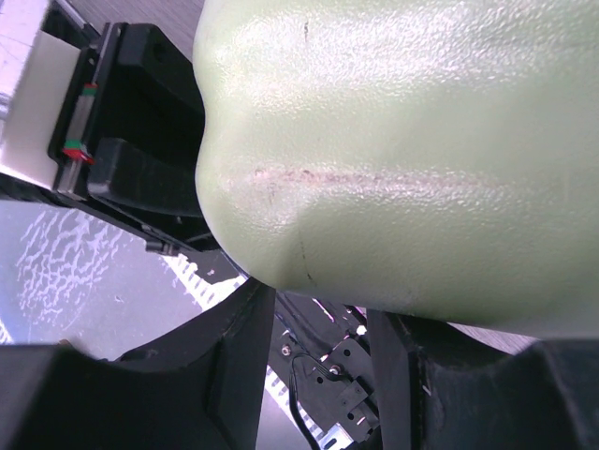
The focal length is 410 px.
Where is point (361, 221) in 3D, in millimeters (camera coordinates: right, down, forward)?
(13, -1, 81)

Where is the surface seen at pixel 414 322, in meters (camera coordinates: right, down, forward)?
(0.027, 0.023, 0.091)

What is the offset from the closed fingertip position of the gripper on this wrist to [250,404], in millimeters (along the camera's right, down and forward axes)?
(-19, 25, -47)

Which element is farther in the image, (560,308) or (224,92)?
(224,92)

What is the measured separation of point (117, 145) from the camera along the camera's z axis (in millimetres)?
154

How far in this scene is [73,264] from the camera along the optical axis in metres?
0.549

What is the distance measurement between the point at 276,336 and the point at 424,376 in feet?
1.091

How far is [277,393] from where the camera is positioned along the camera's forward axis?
39.1 centimetres

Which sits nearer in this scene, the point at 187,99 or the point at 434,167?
the point at 434,167

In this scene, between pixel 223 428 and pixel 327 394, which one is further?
pixel 327 394

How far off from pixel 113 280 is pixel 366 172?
0.496m

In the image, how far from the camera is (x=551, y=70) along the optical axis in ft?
0.204

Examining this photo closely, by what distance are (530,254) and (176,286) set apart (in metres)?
0.424

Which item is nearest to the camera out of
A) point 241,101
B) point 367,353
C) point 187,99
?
point 241,101

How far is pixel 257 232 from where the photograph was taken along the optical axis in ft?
0.303

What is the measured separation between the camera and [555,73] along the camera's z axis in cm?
6.2

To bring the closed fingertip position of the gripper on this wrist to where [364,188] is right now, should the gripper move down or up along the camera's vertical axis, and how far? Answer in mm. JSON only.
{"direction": "up", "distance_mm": 27}

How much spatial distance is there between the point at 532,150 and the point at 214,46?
0.072 m

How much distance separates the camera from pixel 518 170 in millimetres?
66

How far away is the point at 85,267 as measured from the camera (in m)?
0.534

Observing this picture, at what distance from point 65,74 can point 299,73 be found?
0.116m

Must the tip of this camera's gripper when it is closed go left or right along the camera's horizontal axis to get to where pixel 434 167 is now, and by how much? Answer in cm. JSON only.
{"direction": "right", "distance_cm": 1.8}

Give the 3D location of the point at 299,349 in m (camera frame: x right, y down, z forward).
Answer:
(0.000, 0.114, 0.373)

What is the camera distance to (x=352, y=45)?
0.078m

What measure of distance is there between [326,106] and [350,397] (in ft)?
1.039

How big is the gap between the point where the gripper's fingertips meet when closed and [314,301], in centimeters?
22.3

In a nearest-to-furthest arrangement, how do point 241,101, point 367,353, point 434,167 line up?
point 434,167, point 241,101, point 367,353
